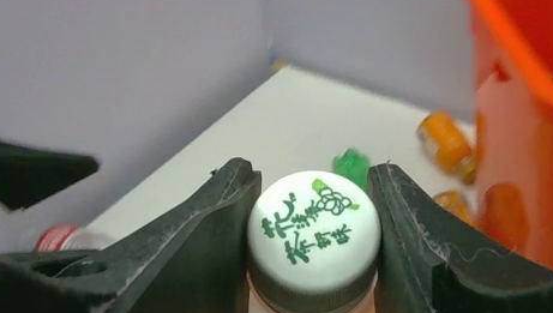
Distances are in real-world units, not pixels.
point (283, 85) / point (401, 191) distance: 92 cm.
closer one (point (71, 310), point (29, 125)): Point (71, 310).
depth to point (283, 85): 103 cm.
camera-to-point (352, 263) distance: 10 cm.
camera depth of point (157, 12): 87 cm.
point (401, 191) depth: 11 cm.
